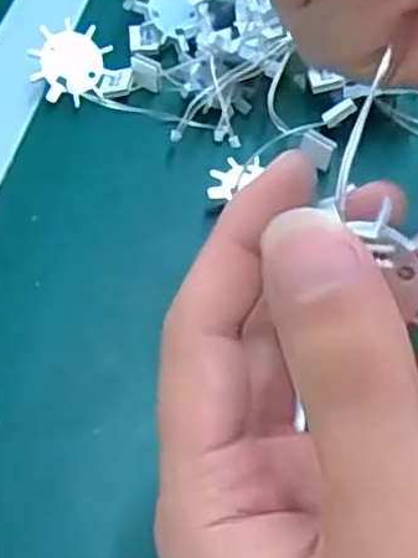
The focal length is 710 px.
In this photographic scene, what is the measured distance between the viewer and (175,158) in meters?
0.33

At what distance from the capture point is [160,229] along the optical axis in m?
0.31

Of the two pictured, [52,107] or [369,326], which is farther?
[52,107]

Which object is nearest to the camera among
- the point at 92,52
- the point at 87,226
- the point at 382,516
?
the point at 382,516

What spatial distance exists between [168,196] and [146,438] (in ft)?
0.37

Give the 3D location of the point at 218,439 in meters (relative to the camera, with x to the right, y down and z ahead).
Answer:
(0.002, 0.034, 0.154)

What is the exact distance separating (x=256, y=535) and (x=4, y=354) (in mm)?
153

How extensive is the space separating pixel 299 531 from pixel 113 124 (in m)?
0.23

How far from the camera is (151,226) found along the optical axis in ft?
1.02

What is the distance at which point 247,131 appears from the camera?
1.122 ft

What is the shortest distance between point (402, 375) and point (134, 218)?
20.4 cm

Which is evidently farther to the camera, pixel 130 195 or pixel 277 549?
pixel 130 195

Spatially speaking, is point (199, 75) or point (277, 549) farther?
point (199, 75)

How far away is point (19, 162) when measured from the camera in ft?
1.05

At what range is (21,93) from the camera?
1.125ft

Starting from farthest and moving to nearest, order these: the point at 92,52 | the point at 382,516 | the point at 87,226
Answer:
the point at 92,52
the point at 87,226
the point at 382,516

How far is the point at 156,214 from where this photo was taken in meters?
0.32

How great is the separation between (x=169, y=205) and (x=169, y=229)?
1.3 centimetres

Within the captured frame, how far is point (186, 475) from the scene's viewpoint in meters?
0.15

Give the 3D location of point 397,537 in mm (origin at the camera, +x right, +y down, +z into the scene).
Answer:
(31, 42, 120)

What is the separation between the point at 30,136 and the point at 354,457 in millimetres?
247

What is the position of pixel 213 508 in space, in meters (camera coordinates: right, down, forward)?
(0.001, 0.047, 0.147)

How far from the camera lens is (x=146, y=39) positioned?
36.7cm
